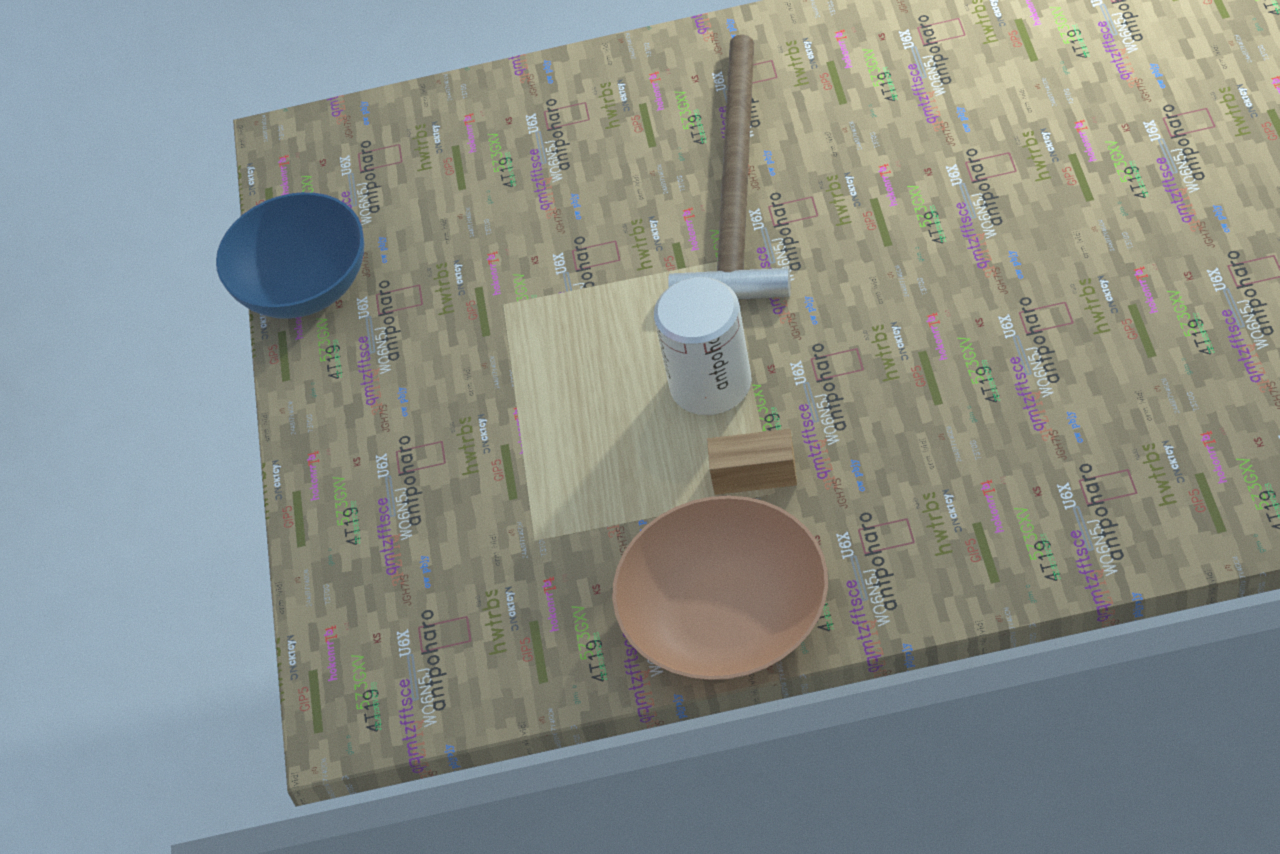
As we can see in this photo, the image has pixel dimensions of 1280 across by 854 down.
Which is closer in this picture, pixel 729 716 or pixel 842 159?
pixel 842 159

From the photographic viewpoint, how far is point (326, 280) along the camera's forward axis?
2.196m

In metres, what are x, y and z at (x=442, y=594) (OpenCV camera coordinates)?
(-0.169, 0.144, 1.964)

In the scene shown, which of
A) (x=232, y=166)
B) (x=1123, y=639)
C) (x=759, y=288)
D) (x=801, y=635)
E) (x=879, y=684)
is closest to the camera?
(x=1123, y=639)

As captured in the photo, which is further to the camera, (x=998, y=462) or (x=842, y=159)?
(x=842, y=159)

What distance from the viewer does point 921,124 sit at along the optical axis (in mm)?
2211

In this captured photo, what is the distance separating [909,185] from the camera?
85.28 inches

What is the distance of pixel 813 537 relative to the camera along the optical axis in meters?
1.893

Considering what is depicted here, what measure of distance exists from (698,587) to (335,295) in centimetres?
47.0

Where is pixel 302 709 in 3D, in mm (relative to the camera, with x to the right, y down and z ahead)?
(-282, 236, 1915)

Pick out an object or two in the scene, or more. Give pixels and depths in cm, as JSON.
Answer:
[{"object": "hammer", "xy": [738, 189], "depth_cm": 216.1}, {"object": "block", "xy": [751, 461], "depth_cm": 195.3}]

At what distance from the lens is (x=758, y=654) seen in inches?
73.73

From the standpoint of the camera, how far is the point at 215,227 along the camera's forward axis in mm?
3443

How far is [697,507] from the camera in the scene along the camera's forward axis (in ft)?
6.342

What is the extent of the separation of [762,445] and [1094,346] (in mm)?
315

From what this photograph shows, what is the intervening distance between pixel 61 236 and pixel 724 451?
1.816m

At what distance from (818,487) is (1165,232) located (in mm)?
414

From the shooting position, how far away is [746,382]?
79.90 inches
